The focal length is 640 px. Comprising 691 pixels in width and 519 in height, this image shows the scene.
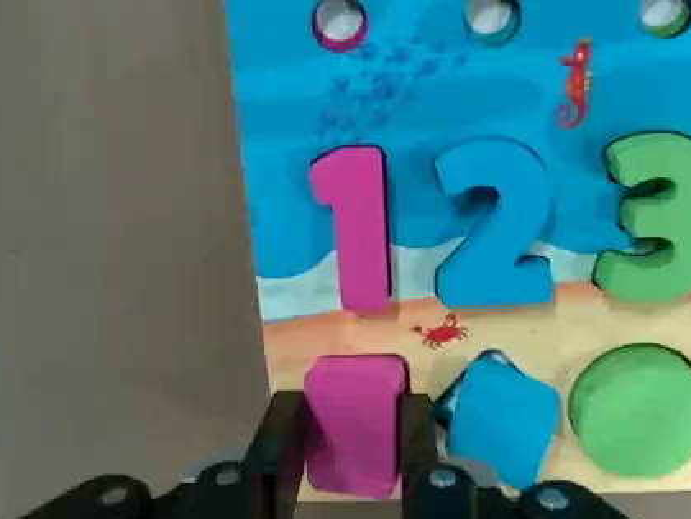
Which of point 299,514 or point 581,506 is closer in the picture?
point 581,506

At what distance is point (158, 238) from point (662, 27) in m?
0.13

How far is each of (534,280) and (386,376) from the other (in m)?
0.04

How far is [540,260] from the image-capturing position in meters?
0.15

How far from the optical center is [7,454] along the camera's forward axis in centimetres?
19.0

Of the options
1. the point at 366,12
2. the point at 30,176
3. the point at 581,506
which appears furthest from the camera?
the point at 30,176

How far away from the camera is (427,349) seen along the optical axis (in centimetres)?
16.4

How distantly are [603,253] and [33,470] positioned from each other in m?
0.17

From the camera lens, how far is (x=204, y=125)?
15.3 cm

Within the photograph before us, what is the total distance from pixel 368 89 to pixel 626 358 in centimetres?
9.2

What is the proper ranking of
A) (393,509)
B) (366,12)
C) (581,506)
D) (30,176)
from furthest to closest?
(393,509) → (30,176) → (366,12) → (581,506)

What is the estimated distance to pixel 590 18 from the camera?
0.13m

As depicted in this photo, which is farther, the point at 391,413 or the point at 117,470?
the point at 117,470

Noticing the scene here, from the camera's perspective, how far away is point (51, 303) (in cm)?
17.2

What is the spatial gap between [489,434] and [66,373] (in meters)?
0.11

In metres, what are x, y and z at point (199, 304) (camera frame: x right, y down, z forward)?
(-0.038, 0.012, 0.169)

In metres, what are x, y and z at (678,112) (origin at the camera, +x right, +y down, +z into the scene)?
(0.077, -0.034, 0.139)

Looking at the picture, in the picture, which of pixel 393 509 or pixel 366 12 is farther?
pixel 393 509

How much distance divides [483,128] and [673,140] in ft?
0.14

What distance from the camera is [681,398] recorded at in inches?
6.16

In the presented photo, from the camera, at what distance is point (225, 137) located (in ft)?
0.50

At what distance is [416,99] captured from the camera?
0.14 metres

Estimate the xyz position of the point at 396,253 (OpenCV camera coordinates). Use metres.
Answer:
(0.013, -0.002, 0.156)
